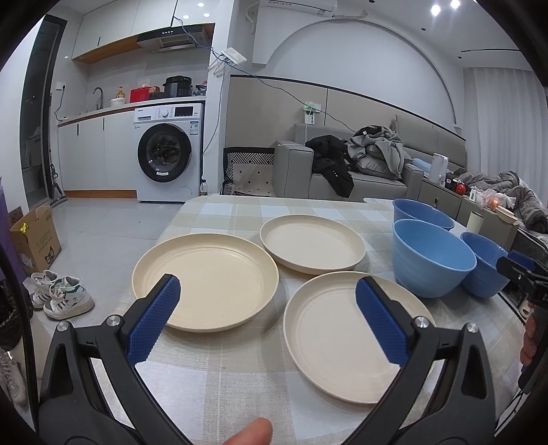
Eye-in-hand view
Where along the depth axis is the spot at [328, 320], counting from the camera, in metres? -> 0.26 m
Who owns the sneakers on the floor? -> The photo can't tell us who owns them.
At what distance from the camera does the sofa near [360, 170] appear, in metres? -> 2.14 m
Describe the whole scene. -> A table in a bright room holds several round cream dishes and some deep blue containers, with blue-padded gripper fingers reaching in from the bottom edge. Behind it are a grey sofa with clothes on it, a white washing machine and white kitchen cabinets. Shoes and a cardboard box are on the floor at the left.
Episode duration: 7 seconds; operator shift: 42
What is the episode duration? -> The episode duration is 7 seconds.
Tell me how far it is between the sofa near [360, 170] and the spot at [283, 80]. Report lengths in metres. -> 1.35 m
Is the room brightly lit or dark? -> The room is brightly lit.
